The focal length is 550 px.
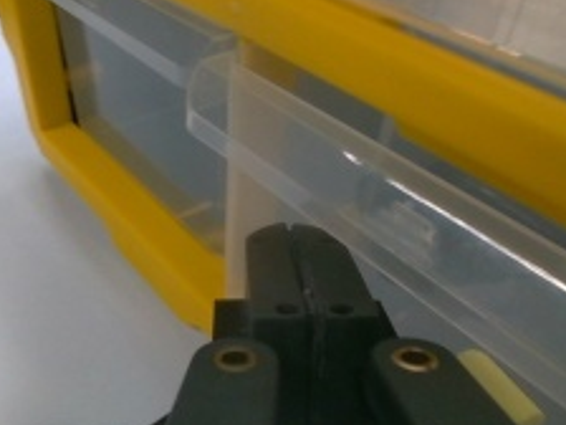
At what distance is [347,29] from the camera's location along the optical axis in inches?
3.98

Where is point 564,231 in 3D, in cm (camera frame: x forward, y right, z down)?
(7.4, 3.6, 0.3)

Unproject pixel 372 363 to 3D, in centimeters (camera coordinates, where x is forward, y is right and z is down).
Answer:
(7.1, 1.1, 1.9)

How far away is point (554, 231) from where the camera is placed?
0.245ft

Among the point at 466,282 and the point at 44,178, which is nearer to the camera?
the point at 466,282

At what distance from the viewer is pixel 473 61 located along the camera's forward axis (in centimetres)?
9.1

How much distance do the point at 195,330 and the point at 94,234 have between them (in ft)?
0.215

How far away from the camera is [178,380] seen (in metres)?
0.173

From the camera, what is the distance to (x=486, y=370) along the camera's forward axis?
8.4cm

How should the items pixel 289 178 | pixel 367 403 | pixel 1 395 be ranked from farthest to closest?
pixel 1 395 > pixel 289 178 > pixel 367 403

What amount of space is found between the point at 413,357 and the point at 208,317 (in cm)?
10.6

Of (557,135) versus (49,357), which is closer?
(557,135)

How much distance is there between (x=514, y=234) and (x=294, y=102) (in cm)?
4.0

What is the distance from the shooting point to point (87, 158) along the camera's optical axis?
0.718 ft

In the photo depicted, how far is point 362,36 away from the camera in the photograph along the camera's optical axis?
0.099 metres

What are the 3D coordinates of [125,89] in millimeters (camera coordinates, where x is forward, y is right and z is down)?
(193, -56, -43)

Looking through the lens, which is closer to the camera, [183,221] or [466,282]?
[466,282]

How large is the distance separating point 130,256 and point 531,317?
15.9 cm

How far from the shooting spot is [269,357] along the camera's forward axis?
0.070 m

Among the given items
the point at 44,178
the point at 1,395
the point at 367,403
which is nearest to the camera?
the point at 367,403

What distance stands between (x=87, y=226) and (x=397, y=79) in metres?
0.165

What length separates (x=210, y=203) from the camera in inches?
6.98
